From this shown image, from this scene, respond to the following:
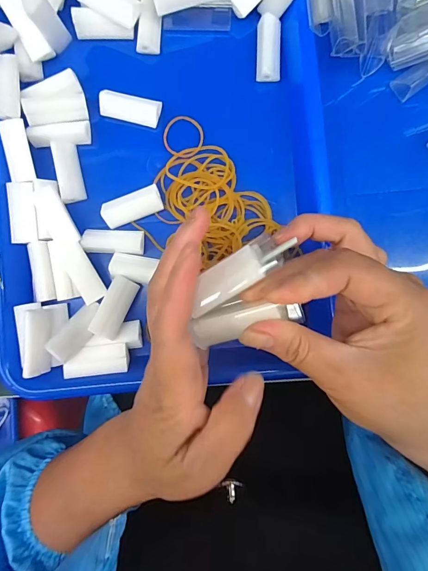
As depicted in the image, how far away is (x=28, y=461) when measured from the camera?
282 mm

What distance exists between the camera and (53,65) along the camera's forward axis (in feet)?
0.897

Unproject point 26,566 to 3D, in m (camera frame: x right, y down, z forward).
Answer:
(-0.122, 0.180, 0.242)

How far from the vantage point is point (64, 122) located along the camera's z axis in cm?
26.5

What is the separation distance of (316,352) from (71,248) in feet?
0.608

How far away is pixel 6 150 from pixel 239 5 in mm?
208

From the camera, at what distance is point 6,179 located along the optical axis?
0.255 meters

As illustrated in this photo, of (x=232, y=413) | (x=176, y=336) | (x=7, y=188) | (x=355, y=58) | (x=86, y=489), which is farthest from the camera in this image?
(x=355, y=58)

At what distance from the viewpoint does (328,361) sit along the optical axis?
0.573 ft

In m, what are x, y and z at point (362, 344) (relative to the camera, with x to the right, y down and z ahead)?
(0.070, 0.027, 0.174)

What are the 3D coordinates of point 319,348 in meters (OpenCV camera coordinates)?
(0.050, 0.029, 0.176)

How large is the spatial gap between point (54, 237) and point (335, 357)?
20.7 cm

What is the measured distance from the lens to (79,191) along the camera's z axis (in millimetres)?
272

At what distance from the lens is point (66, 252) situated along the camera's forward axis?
0.259m

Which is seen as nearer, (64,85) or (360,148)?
(64,85)

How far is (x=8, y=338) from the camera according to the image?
0.255m

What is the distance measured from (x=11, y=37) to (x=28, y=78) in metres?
0.028

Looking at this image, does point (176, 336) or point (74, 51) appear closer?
point (176, 336)

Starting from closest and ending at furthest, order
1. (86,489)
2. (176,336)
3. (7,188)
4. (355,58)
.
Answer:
1. (176,336)
2. (86,489)
3. (7,188)
4. (355,58)

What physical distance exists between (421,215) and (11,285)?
0.324 metres

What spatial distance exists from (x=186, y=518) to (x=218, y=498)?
0.022 meters

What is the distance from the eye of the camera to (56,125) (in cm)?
26.4

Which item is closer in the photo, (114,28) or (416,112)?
(114,28)
